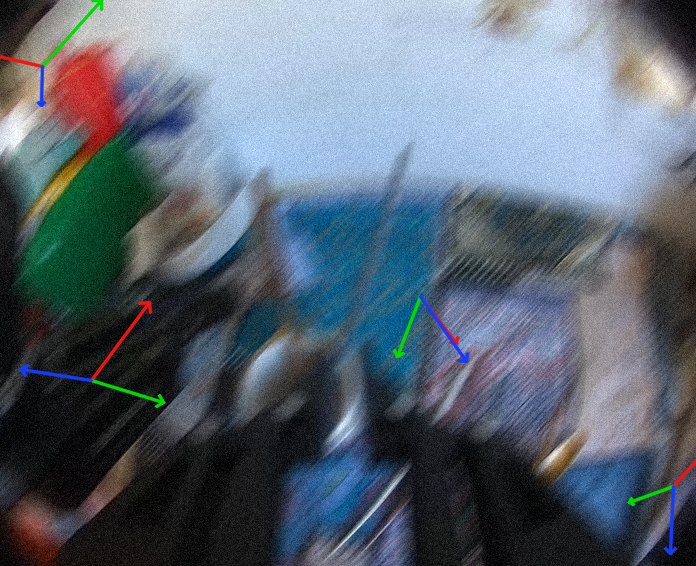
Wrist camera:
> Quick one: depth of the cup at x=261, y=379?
around 7.6 inches
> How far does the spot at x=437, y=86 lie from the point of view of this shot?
around 7.4 inches
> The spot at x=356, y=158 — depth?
around 11.7 inches
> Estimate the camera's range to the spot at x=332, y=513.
around 7.4 inches
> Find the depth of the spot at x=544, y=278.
around 9.8 inches
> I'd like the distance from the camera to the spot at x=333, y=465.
around 8.4 inches
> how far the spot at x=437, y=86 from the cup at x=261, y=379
around 11.9 inches
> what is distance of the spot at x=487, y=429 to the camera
around 2.4 inches
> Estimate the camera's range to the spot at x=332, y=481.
around 8.1 inches
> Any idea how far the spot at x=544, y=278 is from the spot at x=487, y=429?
around 11.0 inches
